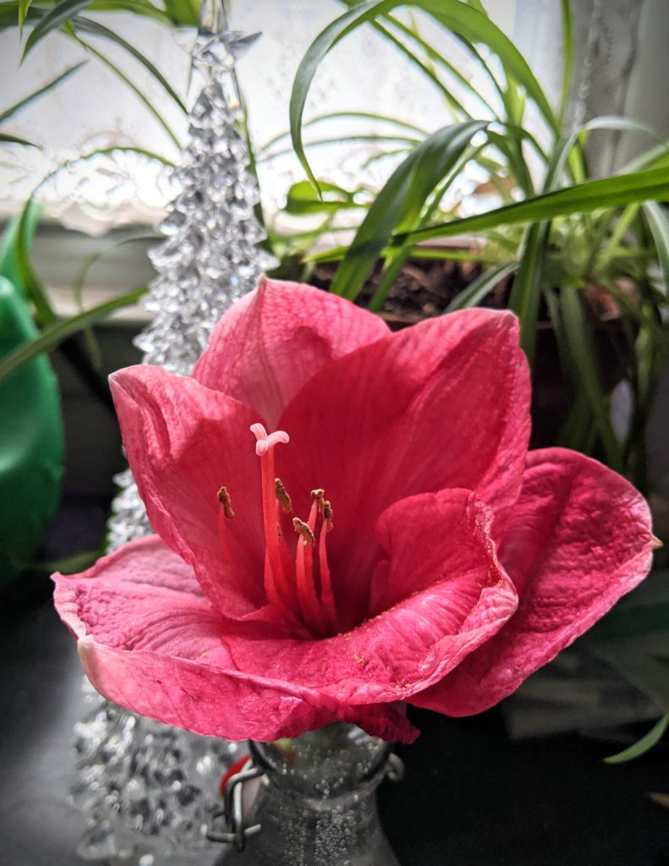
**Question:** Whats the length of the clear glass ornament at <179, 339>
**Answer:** ~28.6 centimetres

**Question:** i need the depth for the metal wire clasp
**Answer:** ~36.3 centimetres

